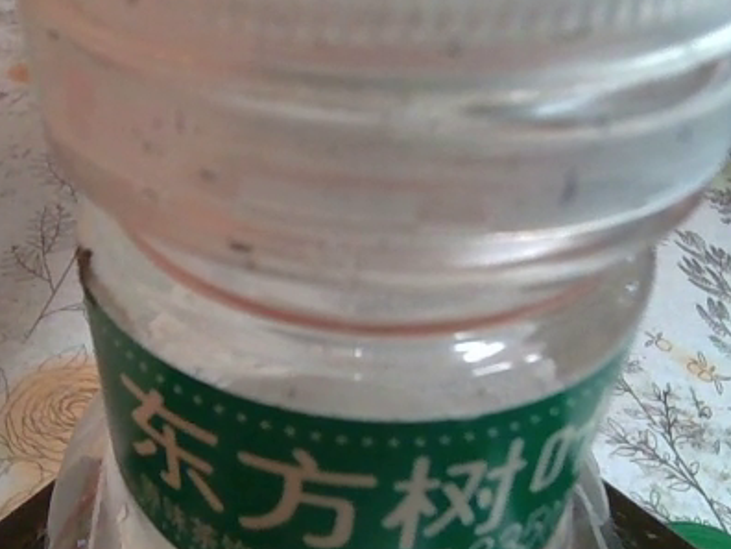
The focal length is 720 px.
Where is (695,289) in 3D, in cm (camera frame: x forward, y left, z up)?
(28.7, -12.7, -0.5)

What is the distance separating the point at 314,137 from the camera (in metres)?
0.064

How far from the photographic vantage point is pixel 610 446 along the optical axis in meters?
0.217

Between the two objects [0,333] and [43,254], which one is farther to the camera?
[43,254]

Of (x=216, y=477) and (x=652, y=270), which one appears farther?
(x=652, y=270)

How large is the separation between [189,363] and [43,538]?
0.032m

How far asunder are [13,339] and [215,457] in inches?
7.20

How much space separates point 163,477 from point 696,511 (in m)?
0.177

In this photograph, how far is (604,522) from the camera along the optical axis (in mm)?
80

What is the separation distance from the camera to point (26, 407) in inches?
7.85

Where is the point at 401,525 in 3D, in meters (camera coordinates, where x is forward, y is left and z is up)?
(0.066, -0.003, -0.023)

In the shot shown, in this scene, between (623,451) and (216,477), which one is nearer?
(216,477)

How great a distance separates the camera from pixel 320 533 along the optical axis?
67mm

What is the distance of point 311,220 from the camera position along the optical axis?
0.214ft

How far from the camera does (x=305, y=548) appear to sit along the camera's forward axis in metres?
0.068

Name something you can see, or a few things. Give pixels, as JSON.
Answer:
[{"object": "clear bottle", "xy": [351, 418]}]

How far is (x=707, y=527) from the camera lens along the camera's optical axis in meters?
0.186
